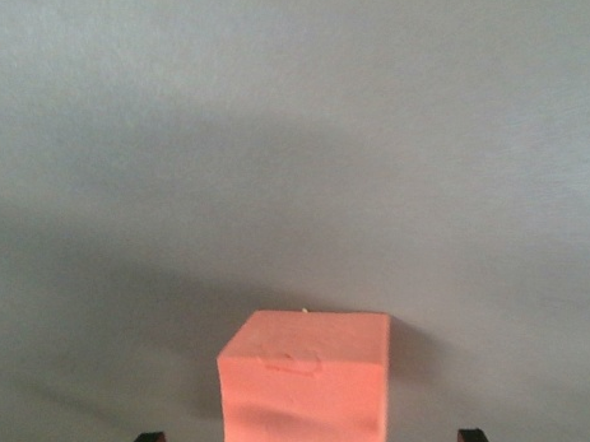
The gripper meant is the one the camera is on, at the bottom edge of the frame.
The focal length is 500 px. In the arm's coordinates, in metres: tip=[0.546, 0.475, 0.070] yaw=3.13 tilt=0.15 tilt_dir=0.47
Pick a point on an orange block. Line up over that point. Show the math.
Orange block: at (306, 412)
Spot straight below the gripper: (320, 419)
Gap right in the image ≈ -0.005 m
Gap up in the image ≈ 0.003 m
Image right, in the arm's axes = (cos(yaw), sin(yaw)) = (cos(3.13), sin(3.13)) = (-1.000, 0.012)
Image up, in the arm's axes = (-sin(yaw), cos(yaw)) = (-0.012, -1.000)
Move = gap right × image right + gap up × image up = -0.005 × (-1.000, 0.012) + 0.003 × (-0.012, -1.000) = (0.005, -0.003) m
Target = tip + move = (0.546, 0.475) + (0.005, -0.003) = (0.551, 0.472) m
Distance to move = √(0.005² + (-0.003)²) = 0.006 m
Lined up before the move (within 0.02 m)? 0.006 < 0.02, so yes
